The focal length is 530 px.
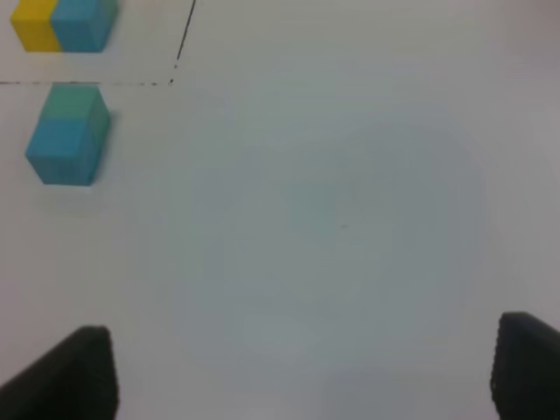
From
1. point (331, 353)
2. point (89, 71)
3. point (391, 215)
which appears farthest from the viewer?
point (89, 71)

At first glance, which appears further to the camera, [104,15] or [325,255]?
[104,15]

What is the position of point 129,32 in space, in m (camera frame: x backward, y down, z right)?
(-0.555, -0.184, -0.157)

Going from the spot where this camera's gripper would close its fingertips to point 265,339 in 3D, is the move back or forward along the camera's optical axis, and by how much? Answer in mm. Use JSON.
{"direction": "forward", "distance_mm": 239}

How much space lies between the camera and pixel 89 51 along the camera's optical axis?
535 millimetres

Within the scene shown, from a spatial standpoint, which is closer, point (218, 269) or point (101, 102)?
point (218, 269)

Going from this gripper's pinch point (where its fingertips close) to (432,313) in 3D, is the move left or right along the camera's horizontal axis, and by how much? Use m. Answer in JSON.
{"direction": "right", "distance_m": 0.101}

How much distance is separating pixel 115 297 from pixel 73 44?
0.284 m

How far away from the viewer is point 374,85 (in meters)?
0.502

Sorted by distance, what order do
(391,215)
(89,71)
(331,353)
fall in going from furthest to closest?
1. (89,71)
2. (391,215)
3. (331,353)

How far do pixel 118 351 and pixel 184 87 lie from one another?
0.848ft

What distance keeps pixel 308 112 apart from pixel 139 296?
221 millimetres

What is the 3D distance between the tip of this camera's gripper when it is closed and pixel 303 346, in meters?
0.244

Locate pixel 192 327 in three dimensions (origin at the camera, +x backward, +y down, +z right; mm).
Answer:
(-365, 80, -61)

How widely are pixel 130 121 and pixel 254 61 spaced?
0.134m

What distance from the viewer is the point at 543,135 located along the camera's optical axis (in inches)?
18.12

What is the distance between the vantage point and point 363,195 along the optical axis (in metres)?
0.428

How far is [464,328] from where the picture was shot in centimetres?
36.1

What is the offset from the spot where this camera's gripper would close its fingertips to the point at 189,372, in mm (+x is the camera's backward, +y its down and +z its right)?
(-227, 75, -62)

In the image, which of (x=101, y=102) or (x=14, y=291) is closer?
(x=14, y=291)

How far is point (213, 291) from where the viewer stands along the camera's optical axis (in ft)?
1.248

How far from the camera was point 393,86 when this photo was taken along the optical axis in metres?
0.500

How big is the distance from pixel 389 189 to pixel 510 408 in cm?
32.6

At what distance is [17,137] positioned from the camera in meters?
0.471

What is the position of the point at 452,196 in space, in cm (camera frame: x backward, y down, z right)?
(-42.5, -1.1, 13.6)

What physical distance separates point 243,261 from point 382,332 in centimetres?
11.2

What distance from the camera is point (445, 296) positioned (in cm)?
37.5
